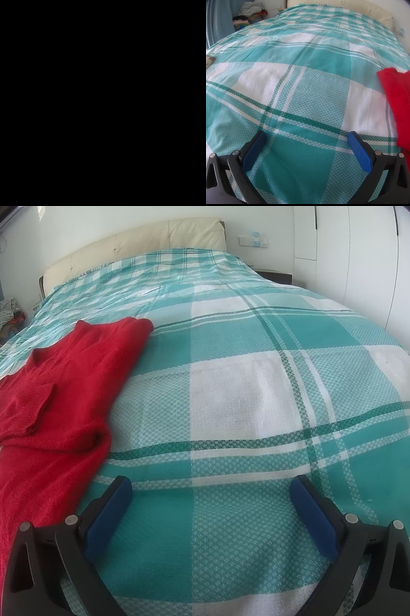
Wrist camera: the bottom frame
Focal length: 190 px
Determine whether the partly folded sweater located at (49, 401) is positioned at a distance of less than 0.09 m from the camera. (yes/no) No
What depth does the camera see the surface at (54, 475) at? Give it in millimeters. 95 mm or so.
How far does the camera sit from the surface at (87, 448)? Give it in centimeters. Depth: 11.7 cm.
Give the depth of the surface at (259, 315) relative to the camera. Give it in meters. Its depth is about 0.201 m.
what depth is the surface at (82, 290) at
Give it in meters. Roughly 0.974 m.
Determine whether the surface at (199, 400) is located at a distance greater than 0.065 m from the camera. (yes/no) Yes
